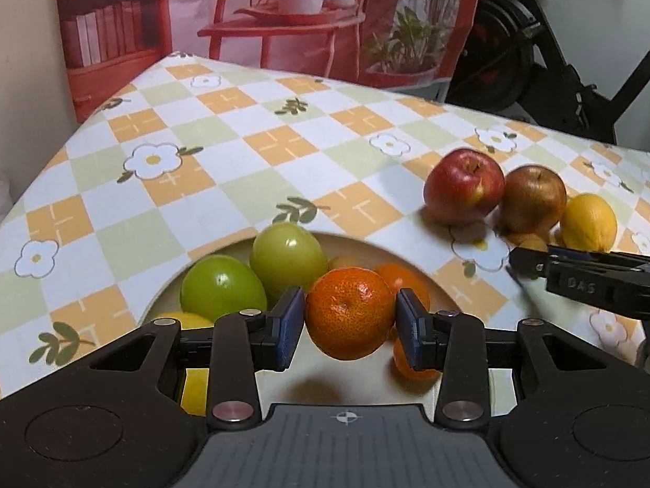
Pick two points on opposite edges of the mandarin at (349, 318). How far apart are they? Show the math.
True span ≈ 3.7 cm
Edges: (349, 267), (349, 359)
Span in the image = 359 - 267 = 92 px
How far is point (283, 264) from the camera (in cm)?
21.1
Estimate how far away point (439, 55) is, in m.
1.23
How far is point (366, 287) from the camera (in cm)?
14.7
